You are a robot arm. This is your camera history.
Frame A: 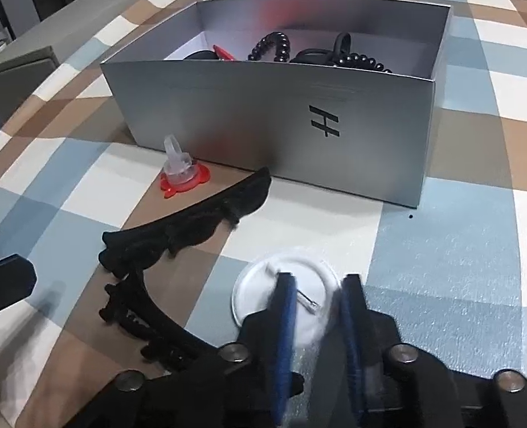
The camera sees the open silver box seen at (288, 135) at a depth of 15 centimetres.
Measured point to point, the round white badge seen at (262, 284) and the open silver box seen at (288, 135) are 6 centimetres apart.
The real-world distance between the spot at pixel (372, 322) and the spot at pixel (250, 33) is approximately 21 centimetres.
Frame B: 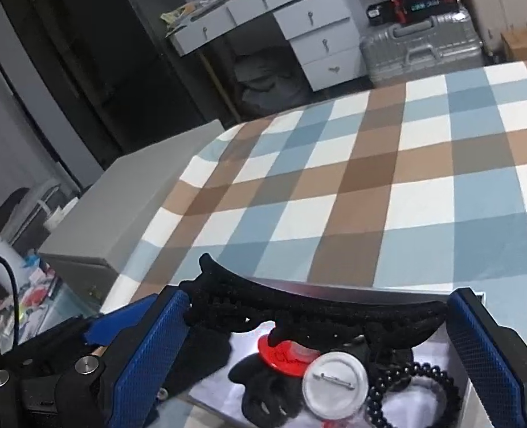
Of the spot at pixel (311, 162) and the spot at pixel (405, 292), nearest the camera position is the spot at pixel (405, 292).
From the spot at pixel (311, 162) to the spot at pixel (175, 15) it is 181 centimetres.
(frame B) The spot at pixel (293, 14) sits 144 centimetres from the camera.
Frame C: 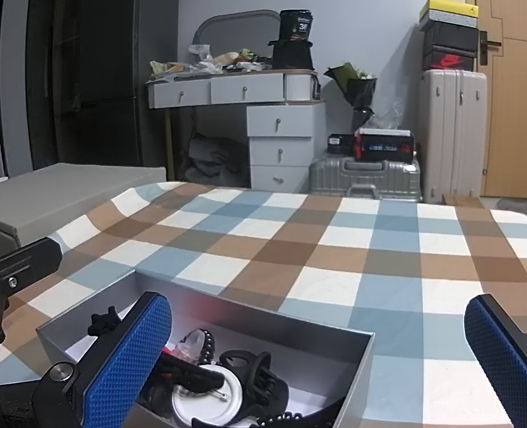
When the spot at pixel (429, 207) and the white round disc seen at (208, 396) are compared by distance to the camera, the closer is the white round disc seen at (208, 396).
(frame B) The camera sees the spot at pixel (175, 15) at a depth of 178 centimetres.
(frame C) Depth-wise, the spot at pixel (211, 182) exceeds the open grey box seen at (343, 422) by 185 centimetres.
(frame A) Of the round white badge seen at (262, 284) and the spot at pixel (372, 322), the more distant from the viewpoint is the round white badge seen at (262, 284).
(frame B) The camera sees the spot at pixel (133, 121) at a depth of 227 centimetres.
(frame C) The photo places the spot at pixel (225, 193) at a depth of 67 centimetres.
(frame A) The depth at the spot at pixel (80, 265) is 17 centimetres.
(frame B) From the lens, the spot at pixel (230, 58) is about 205 centimetres away.
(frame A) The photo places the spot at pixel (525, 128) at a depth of 16 centimetres.
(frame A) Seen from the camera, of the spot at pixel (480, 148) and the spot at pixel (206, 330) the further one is the spot at pixel (480, 148).
